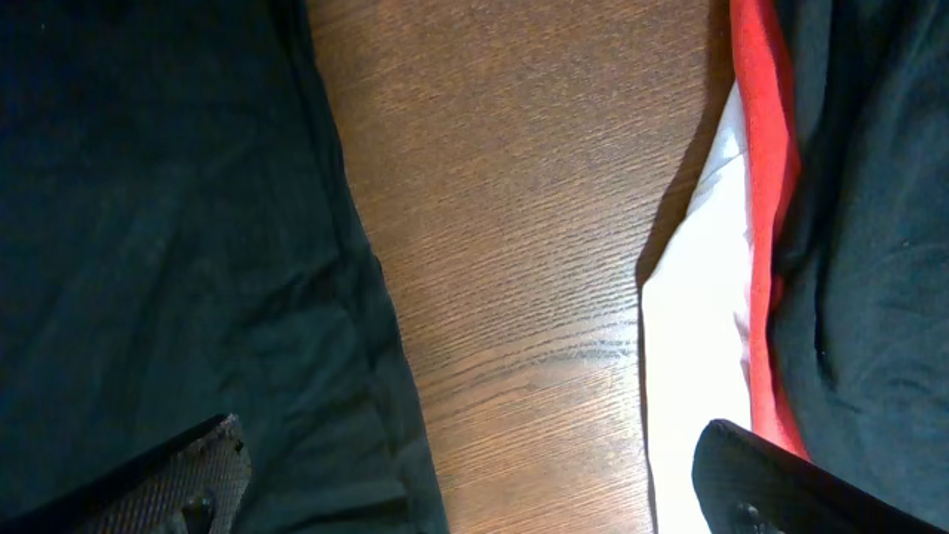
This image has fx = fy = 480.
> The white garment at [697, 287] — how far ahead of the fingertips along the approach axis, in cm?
I'd say 11.8 cm.
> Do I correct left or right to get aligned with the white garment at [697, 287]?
Pretty sure it's right.
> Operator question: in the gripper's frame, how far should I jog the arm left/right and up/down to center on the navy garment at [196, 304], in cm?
In the end effector's frame, pointing the fingers straight at the navy garment at [196, 304] calls for a shift of 12.0 cm left and 3.1 cm down.
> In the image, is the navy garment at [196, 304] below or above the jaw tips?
In the image, the navy garment at [196, 304] is above the jaw tips.
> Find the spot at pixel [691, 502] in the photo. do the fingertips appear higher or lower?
The fingertips are higher in the photo.
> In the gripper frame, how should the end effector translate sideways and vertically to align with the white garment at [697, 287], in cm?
It's 10.0 cm right and 2.6 cm down in the gripper's frame.
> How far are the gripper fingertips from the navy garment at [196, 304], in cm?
Looks like 16.5 cm.
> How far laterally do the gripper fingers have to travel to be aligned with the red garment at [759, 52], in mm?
For the red garment at [759, 52]: 105 mm right.
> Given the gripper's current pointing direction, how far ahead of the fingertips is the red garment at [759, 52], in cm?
The red garment at [759, 52] is 11.9 cm ahead.
